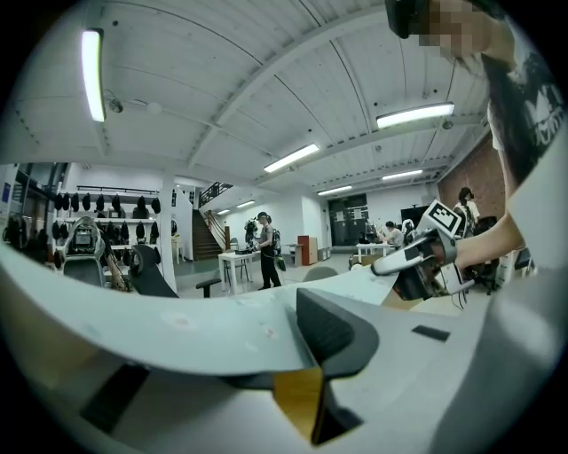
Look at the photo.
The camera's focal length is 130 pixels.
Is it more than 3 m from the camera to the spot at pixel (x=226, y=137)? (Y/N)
N.
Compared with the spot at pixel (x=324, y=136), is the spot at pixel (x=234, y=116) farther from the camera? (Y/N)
N.
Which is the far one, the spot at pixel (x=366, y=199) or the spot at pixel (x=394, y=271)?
The spot at pixel (x=366, y=199).
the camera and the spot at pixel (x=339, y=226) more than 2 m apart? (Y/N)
Y.
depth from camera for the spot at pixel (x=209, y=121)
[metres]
1.60 m.
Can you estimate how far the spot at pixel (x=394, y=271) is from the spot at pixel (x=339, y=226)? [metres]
5.65 m.
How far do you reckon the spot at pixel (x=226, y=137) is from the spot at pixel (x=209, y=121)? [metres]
0.48 m.
